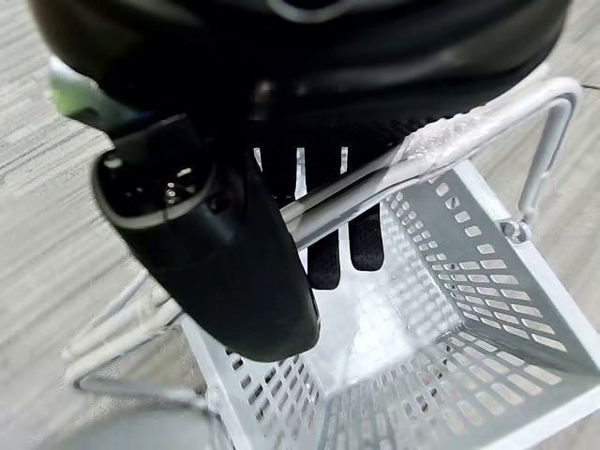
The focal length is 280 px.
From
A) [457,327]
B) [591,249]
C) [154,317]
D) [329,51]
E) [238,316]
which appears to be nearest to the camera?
[329,51]

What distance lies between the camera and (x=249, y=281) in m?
0.064

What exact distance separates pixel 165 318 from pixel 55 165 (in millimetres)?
842

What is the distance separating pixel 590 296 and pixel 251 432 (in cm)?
74.4

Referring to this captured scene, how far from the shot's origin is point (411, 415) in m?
0.281

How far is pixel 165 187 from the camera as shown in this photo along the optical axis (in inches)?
2.19

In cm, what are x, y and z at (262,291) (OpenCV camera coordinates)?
(-0.9, 1.4, 6.7)

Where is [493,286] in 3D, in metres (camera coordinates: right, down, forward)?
(0.183, 0.049, 0.265)

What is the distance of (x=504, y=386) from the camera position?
0.828 feet

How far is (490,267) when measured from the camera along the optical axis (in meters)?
0.270

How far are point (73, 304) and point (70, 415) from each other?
0.204m

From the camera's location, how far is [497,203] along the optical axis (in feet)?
0.789

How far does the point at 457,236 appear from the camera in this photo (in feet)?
1.015

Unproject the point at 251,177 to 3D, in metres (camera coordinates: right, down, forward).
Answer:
(-0.010, -0.012, 0.059)

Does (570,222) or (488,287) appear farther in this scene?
(570,222)

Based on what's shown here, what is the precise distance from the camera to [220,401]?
239 millimetres

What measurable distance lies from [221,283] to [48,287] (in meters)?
0.741

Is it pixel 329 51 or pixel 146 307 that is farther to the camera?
pixel 146 307

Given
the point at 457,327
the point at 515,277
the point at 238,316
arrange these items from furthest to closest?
1. the point at 457,327
2. the point at 515,277
3. the point at 238,316

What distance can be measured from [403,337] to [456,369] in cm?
11.7

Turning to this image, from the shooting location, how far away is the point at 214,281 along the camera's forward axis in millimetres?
61

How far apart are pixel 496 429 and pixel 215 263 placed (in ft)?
0.904

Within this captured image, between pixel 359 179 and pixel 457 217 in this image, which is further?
pixel 457 217
